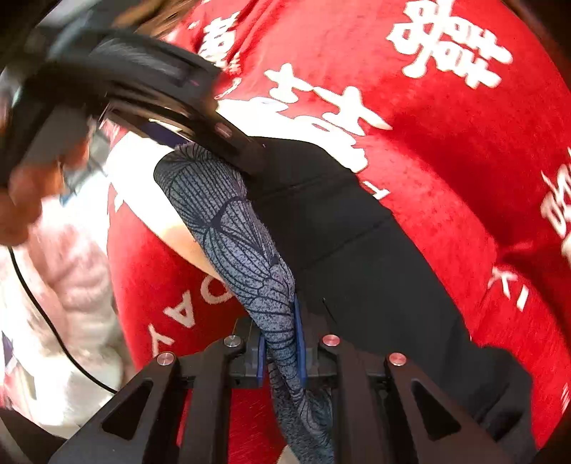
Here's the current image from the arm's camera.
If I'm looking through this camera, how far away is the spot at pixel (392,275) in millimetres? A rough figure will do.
approx. 172 mm
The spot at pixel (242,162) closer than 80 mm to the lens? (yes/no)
no
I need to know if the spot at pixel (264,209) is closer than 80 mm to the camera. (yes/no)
no
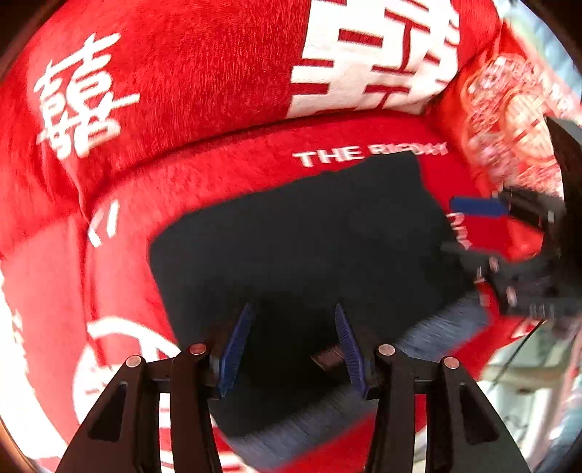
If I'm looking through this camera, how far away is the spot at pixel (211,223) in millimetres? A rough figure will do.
approx. 158 mm
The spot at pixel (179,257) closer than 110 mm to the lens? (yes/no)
no
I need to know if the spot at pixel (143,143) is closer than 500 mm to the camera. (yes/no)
yes
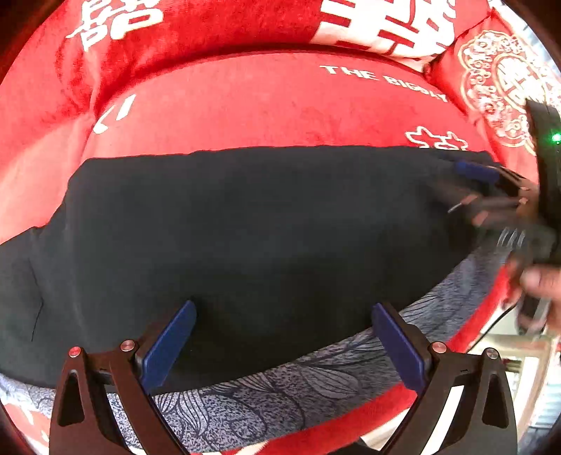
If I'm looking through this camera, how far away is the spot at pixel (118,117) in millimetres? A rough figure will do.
approx. 174 mm
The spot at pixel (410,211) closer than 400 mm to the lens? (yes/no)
yes
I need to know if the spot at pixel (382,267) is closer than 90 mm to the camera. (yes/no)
no
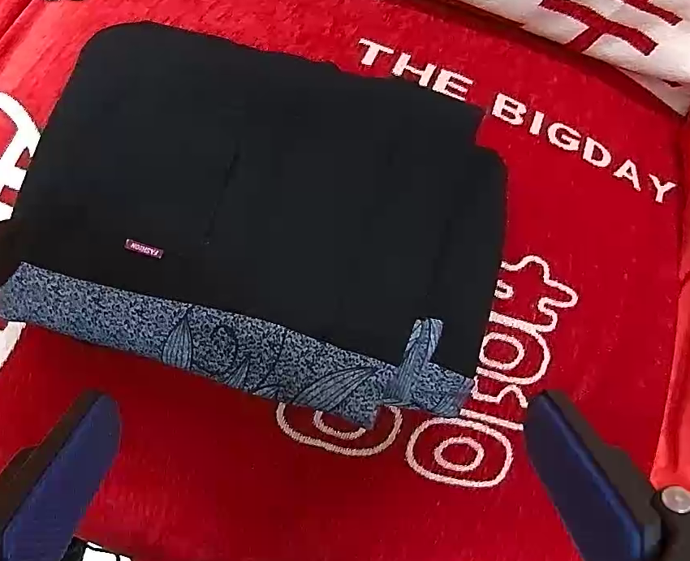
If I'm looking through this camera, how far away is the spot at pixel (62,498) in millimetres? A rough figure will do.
approx. 81 mm
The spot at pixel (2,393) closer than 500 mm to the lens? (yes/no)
yes
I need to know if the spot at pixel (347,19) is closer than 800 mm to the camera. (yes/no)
yes
